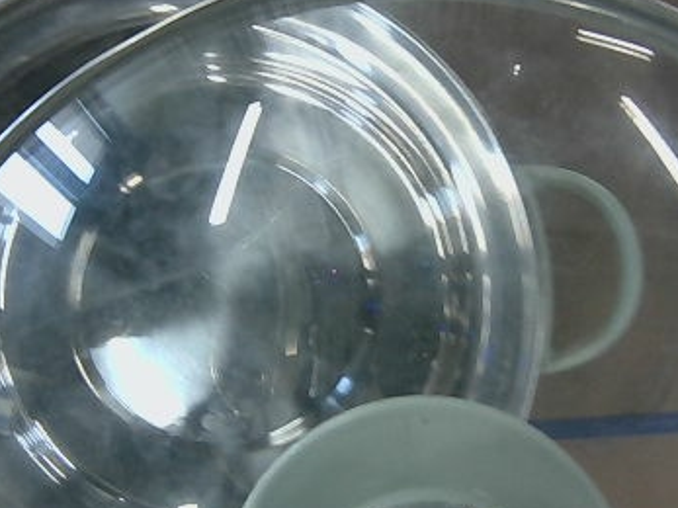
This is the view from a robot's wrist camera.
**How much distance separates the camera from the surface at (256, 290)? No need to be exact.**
approx. 0.26 m

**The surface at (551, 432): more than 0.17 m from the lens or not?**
yes

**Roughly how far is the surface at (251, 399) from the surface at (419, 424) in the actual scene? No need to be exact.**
approx. 0.10 m

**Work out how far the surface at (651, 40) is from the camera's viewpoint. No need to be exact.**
approx. 0.21 m

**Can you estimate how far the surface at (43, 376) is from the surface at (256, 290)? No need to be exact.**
approx. 0.06 m

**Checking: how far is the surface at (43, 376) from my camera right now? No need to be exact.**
approx. 0.24 m

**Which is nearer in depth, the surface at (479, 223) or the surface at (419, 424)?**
the surface at (419, 424)

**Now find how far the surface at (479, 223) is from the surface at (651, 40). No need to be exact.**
approx. 0.07 m

